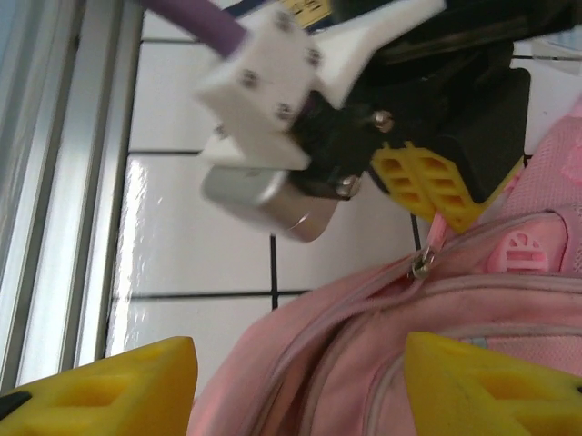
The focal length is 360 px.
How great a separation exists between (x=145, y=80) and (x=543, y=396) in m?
0.29

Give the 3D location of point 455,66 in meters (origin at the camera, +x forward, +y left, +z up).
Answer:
(0.115, -0.053, 0.050)

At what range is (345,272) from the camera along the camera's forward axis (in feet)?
0.77

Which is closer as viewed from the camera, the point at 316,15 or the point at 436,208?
the point at 436,208

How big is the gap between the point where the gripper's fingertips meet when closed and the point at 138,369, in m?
0.04

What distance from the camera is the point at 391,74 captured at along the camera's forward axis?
121 mm

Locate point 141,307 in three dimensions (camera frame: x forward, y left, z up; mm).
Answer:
(216, 90, -52)

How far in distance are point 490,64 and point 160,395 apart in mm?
147

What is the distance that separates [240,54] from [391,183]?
4.36 inches

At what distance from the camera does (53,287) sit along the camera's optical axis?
0.21 meters

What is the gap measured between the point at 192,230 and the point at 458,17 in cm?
18.6

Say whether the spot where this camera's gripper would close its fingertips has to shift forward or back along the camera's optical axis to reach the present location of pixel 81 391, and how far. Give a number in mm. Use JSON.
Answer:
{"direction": "back", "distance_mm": 23}

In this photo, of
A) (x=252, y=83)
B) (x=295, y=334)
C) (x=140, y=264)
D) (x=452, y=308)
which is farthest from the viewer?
(x=140, y=264)

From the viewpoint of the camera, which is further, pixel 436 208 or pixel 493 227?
pixel 493 227

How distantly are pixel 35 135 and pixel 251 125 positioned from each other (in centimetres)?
23.5

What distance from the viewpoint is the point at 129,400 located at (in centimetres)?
6.2

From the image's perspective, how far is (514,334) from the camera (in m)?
0.18

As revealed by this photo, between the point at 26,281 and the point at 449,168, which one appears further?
the point at 26,281

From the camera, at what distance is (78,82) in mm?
258

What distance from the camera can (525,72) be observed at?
141mm

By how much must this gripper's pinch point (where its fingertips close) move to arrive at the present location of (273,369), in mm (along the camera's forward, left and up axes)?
(58, 9, -28)

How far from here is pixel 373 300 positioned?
0.17 meters

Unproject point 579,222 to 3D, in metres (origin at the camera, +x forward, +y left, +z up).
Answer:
(0.208, -0.169, 0.000)

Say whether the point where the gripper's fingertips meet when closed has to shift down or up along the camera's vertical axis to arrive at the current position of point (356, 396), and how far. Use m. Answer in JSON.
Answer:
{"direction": "down", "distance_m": 0.051}

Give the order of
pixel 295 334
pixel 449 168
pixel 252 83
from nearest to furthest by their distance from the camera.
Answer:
pixel 252 83
pixel 449 168
pixel 295 334

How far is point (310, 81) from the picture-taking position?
0.08m

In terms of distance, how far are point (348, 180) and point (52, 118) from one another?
0.25 m
